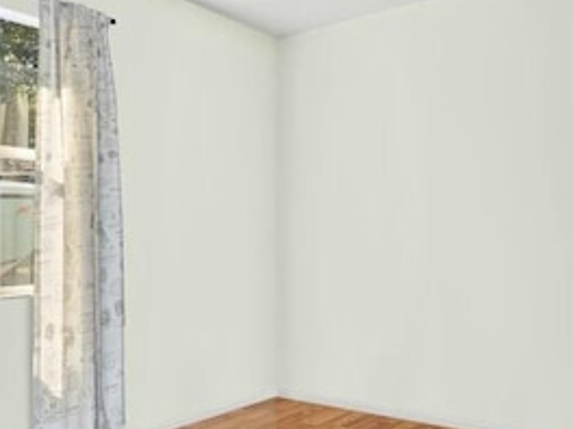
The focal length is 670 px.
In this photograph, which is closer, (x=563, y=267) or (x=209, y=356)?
(x=563, y=267)

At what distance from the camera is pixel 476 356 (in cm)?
387

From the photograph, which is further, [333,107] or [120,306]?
[333,107]

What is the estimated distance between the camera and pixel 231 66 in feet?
15.6

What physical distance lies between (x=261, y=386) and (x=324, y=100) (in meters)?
2.10

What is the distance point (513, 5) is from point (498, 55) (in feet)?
0.95

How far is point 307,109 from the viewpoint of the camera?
489 cm

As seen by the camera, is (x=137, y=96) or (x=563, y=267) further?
(x=137, y=96)

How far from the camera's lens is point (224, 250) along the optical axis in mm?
4653

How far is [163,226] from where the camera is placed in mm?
4289

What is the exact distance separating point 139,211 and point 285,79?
1.57m

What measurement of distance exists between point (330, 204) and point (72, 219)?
68.6 inches

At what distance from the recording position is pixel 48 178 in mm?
3655

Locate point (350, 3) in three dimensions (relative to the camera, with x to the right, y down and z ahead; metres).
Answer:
(0.44, -1.35, 4.36)

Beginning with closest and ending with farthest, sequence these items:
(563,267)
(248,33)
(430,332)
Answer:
1. (563,267)
2. (430,332)
3. (248,33)

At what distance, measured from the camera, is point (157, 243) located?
4.25m

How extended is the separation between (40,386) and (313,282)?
1.92 metres

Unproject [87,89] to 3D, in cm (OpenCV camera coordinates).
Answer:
(-100, -64, 380)

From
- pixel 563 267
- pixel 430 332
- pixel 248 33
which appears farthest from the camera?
pixel 248 33

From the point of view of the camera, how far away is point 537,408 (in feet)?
11.7

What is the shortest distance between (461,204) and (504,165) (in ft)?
1.23

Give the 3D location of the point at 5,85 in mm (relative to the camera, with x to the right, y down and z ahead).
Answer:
(-1344, -626, 3661)

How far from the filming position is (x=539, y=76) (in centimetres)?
364
